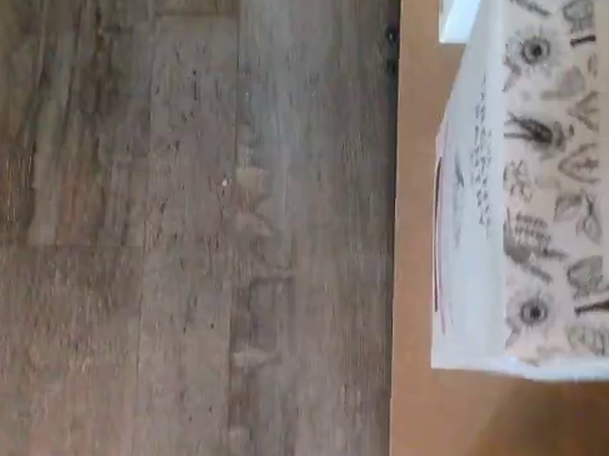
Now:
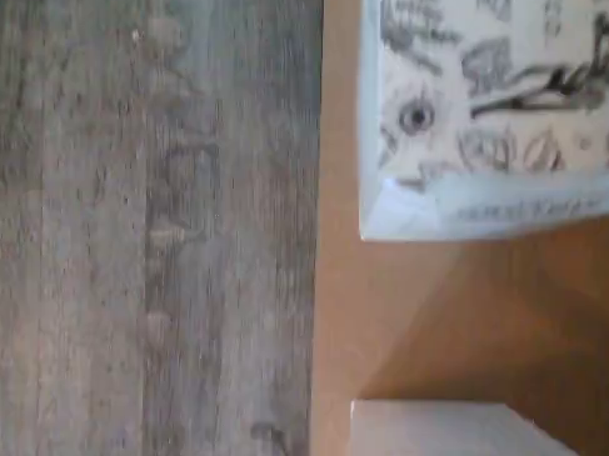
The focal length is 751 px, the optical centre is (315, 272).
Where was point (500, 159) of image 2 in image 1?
[598, 346]
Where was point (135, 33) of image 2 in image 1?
[224, 181]
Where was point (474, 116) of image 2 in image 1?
[578, 314]
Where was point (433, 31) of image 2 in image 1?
[544, 250]
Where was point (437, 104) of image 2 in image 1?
[549, 304]
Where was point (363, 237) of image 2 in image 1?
[433, 366]
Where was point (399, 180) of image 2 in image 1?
[521, 358]
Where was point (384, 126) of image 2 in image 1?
[509, 318]
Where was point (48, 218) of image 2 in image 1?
[143, 341]
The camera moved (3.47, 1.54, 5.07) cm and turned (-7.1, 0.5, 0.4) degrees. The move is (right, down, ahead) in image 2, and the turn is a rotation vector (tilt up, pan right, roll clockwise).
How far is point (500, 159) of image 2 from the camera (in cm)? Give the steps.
In image 1: (598, 346)
Lens distortion: small
With the camera's turn undone = (598, 346) rotated by (7.1, -0.5, -0.4) degrees = (590, 251)
Shift in y = 251 − 159 = 92 px
Pixels from centre = 251 − 272 = -21 px
Depth = (focal length × move down − pixels from centre × move ahead) / shift = (751 × 1.54 − (-21) × 5.07) / 92 = (1156.54 − (-106.47)) / 92 = 1263.01 / 92 = 13.7 cm
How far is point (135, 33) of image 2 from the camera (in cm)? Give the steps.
In image 1: (224, 181)
Lens distortion: small
With the camera's turn undone = (224, 181) rotated by (7.1, -0.5, -0.4) degrees = (214, 85)
Shift in x = 214 − 135 = 79 px
Pixels from centre = 214 − 315 = -101 px
Depth = (focal length × move right − pixels from centre × move ahead) / shift = (751 × 3.47 − (-101) × 5.07) / 79 = (2605.97 − (-512.07)) / 79 = 3118.04 / 79 = 39.5 cm
